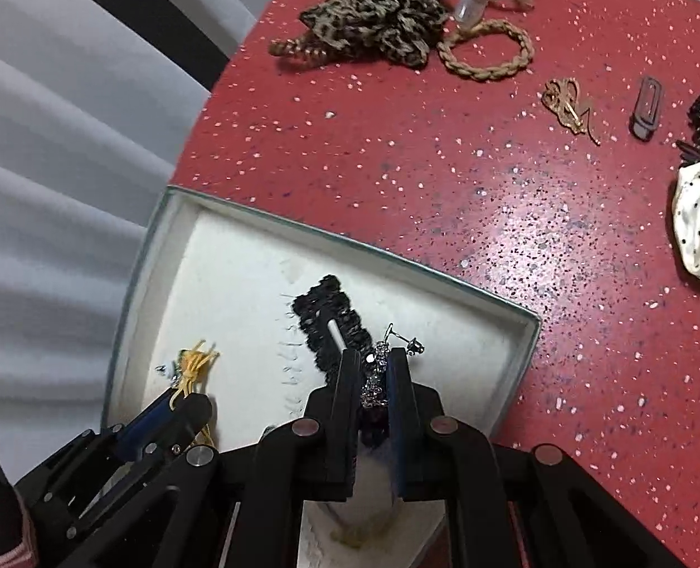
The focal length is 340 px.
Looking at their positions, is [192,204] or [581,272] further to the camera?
[192,204]

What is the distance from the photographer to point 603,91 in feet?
0.43

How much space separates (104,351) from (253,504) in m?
0.47

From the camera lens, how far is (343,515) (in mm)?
144

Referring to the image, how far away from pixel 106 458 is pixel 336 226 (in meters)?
0.18

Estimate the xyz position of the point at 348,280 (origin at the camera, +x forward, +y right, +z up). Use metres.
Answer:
(0.163, -0.001, 0.001)

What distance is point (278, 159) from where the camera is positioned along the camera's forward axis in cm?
19.6

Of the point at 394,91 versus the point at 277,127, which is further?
the point at 277,127

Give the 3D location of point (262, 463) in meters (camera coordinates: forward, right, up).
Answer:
(0.063, -0.019, -0.037)

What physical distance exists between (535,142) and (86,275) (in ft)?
1.49

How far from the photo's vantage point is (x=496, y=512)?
0.154 feet

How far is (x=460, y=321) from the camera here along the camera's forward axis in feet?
0.46

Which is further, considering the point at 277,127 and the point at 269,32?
the point at 269,32

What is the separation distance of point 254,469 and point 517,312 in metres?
0.09

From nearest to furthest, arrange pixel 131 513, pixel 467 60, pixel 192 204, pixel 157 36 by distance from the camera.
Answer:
pixel 131 513 < pixel 467 60 < pixel 192 204 < pixel 157 36

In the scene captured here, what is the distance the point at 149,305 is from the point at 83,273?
0.23 metres

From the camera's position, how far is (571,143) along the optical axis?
0.14m

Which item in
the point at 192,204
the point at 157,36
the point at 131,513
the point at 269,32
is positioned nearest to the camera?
the point at 131,513

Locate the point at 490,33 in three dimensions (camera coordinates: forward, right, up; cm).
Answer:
(16.0, 8.6, 15.8)

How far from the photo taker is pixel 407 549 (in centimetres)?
13.0

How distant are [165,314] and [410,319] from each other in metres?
0.16

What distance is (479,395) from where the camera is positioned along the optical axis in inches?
5.25

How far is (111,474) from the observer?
133mm
